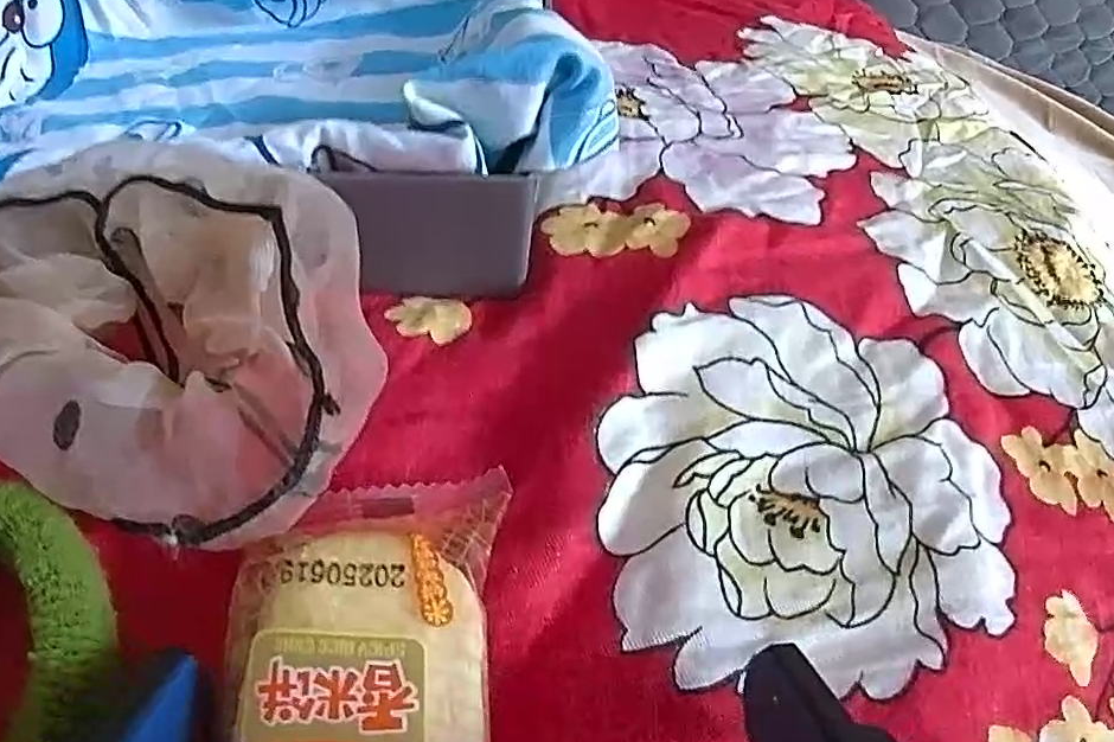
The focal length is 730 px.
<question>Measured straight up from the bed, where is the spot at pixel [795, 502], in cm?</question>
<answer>It's 0.0 cm up.</answer>
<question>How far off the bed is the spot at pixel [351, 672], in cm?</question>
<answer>It's 2.1 cm up.</answer>
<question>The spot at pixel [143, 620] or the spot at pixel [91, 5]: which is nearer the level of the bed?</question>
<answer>It's the spot at pixel [143, 620].</answer>
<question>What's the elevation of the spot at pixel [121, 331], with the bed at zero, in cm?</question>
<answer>It's 2.9 cm up.</answer>
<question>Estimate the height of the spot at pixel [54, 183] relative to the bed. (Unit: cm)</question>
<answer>It's 5.1 cm up.</answer>
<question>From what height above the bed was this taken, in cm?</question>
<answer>The camera is at 12.3 cm.</answer>
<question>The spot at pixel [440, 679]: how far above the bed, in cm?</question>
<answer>It's 1.9 cm up.</answer>
